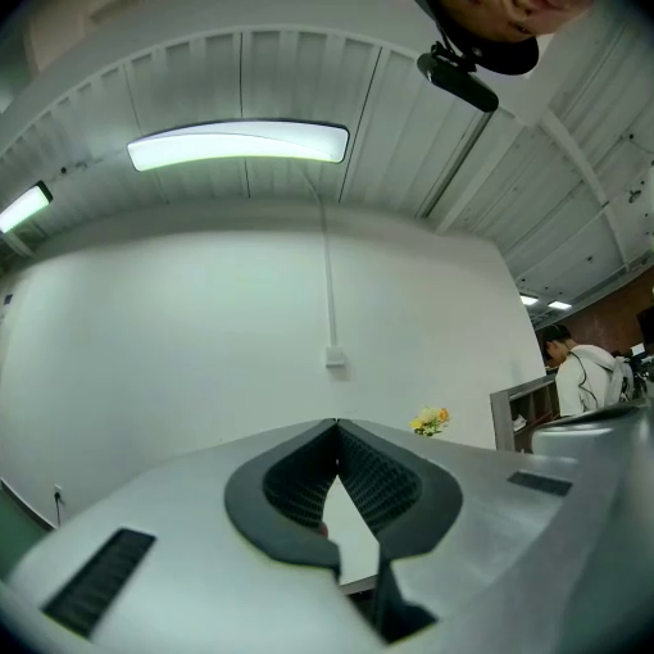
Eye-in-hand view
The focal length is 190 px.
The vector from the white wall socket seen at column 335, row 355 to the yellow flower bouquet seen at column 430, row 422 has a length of 19.4 in.
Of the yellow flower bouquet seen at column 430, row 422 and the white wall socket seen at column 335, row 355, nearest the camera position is the yellow flower bouquet.
